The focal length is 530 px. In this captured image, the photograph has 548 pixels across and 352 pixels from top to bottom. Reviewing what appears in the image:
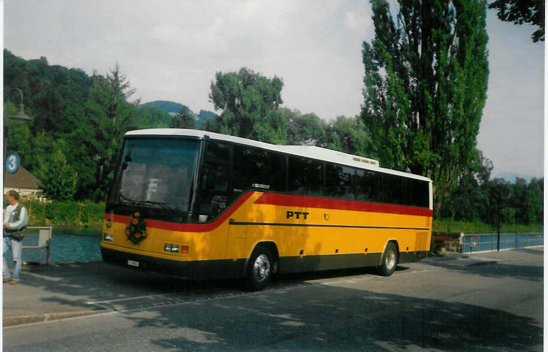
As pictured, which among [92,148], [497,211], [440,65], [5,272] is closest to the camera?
[5,272]

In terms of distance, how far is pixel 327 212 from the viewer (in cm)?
1355

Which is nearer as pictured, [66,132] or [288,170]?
[288,170]

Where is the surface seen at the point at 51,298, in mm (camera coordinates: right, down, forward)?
(-3614, 1989, 8609)

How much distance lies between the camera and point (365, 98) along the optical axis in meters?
24.3

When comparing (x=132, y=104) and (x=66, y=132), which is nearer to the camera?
(x=66, y=132)

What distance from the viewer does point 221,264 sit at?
10297 millimetres

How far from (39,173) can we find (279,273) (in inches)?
880

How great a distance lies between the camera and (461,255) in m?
25.9

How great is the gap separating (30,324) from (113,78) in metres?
38.6

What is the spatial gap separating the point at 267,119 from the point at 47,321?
36.7 meters

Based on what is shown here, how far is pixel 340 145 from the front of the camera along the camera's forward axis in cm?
5091

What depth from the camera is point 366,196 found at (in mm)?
15117

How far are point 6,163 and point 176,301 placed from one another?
4.24 meters

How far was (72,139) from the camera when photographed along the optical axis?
1574 inches

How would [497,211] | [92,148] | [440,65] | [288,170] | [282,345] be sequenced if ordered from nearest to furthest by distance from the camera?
1. [282,345]
2. [288,170]
3. [440,65]
4. [497,211]
5. [92,148]

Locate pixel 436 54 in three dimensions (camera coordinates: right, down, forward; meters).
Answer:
(7.03, -5.22, 22.91)

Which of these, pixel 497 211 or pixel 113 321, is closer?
pixel 113 321

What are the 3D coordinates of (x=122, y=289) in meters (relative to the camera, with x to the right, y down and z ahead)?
(-2.89, 2.16, 10.14)

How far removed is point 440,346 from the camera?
6949 mm

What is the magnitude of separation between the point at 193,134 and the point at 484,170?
62.4 feet

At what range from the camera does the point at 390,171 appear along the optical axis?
16328 millimetres

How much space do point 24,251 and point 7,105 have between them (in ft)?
38.8
